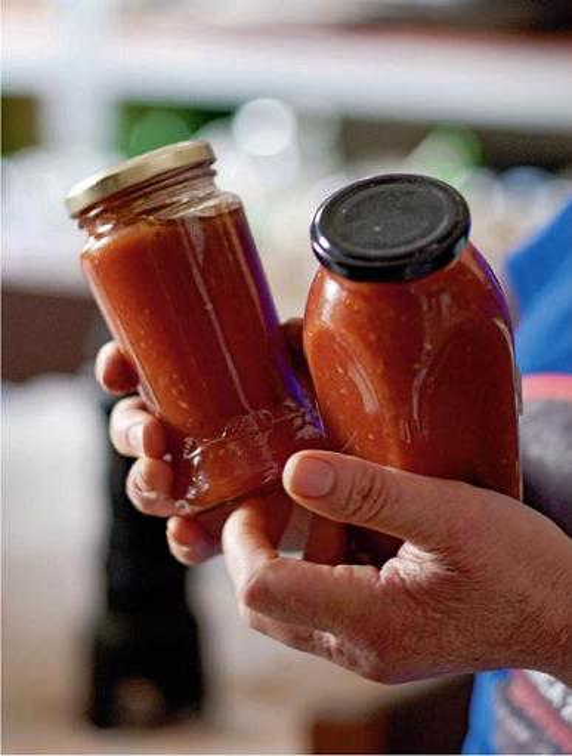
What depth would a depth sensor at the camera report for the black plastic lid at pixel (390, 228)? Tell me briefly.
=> 32.7 in from the camera.
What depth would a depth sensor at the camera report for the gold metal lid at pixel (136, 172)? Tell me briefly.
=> 35.5 in or so.
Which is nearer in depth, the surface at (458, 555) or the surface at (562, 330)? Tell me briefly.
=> The surface at (458, 555) is the nearer one.
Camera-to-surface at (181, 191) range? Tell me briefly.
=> It's roughly 36.2 in from the lens.
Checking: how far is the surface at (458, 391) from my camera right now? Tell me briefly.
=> Around 33.3 in.
